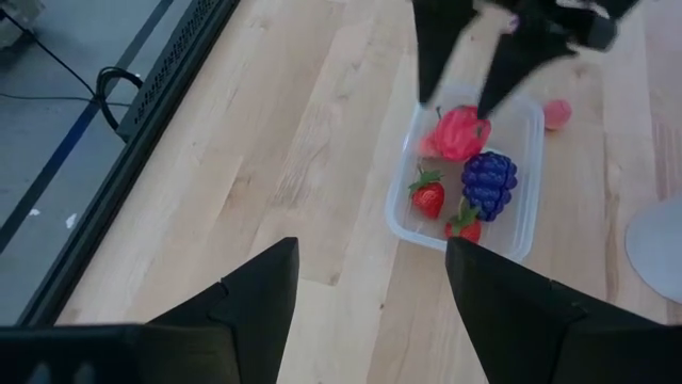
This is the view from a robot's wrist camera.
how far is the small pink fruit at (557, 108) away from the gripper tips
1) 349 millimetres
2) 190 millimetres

1)

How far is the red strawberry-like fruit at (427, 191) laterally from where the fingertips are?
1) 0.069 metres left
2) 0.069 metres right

2)

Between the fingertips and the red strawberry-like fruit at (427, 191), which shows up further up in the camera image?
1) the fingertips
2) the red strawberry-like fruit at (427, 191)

2)

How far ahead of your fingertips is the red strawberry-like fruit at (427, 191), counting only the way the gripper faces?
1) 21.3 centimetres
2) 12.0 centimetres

1)

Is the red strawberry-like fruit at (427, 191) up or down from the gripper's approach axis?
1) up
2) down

2)

